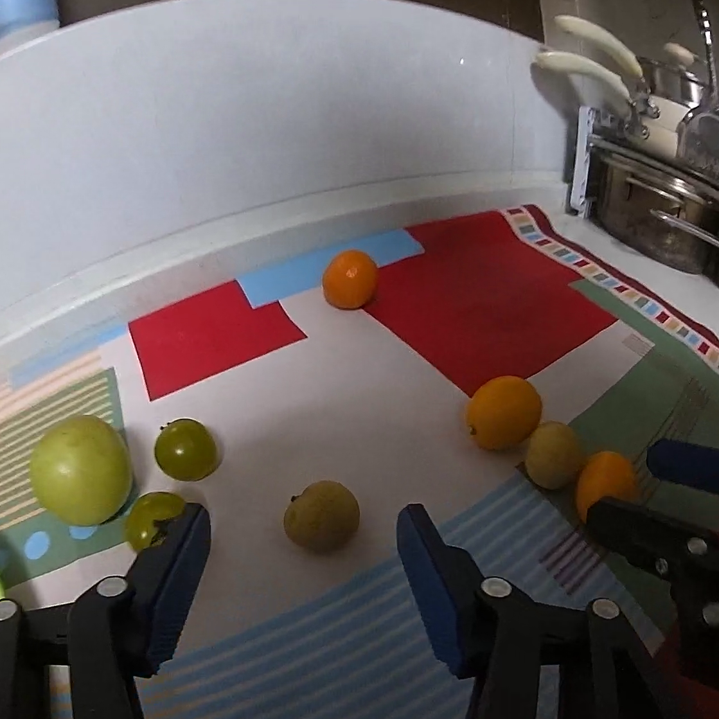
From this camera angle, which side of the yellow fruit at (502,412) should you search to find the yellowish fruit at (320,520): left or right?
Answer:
left
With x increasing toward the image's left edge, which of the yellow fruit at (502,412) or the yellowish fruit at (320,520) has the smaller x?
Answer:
the yellow fruit
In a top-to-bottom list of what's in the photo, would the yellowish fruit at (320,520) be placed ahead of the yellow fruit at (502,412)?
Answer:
no
